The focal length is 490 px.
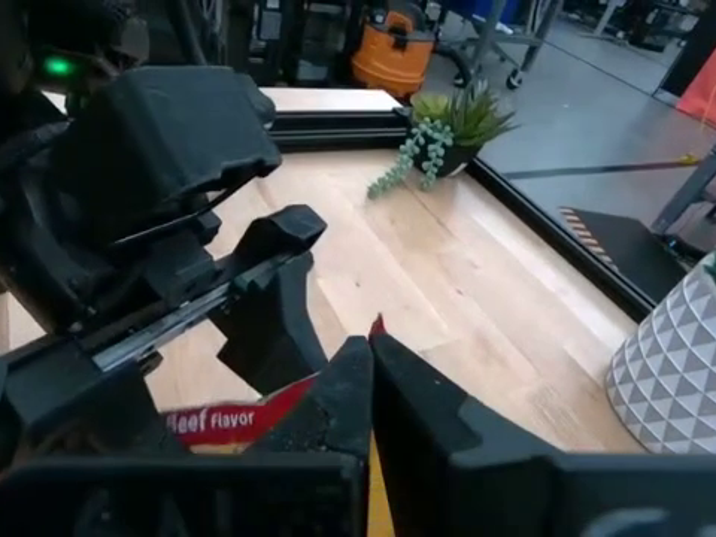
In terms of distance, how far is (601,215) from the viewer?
2.57 m

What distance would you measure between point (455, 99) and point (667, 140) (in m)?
3.94

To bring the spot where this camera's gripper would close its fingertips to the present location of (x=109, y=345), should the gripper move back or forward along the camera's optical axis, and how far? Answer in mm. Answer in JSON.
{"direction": "forward", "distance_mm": 29}

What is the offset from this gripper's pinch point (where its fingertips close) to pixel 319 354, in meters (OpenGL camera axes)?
(-0.017, -0.014, -0.080)

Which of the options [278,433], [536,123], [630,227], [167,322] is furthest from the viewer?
[536,123]

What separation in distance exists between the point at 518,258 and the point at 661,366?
19.8cm

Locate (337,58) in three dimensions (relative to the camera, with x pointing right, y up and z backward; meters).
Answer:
(-0.131, 1.306, -3.013)

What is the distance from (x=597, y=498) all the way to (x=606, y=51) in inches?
233.99

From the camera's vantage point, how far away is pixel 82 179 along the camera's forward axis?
0.414ft

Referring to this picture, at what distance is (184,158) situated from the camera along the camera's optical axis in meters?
0.12

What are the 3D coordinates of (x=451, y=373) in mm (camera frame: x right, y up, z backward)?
(72, -83, -386)

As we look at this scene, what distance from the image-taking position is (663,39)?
4754mm

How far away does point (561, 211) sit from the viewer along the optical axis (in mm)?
2491

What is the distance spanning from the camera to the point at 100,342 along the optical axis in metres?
0.13

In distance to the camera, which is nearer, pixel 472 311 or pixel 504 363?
pixel 504 363

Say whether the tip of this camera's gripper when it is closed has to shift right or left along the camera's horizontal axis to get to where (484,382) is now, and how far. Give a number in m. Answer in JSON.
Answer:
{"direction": "right", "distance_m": 0.097}

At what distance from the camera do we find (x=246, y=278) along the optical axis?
0.19 meters

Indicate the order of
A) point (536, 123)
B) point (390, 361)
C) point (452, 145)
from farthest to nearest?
point (536, 123)
point (452, 145)
point (390, 361)

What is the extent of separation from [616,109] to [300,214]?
4.58m

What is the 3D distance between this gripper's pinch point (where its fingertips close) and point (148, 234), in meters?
0.08

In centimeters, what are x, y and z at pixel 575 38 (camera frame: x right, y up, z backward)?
(222.8, 238.1, -516.6)

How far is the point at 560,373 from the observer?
1.372 feet

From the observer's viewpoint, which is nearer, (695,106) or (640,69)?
(695,106)

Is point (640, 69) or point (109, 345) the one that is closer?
point (109, 345)

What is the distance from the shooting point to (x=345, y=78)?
3.01 metres

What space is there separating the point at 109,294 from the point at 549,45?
590.3 centimetres

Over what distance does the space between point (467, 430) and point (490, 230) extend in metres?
0.52
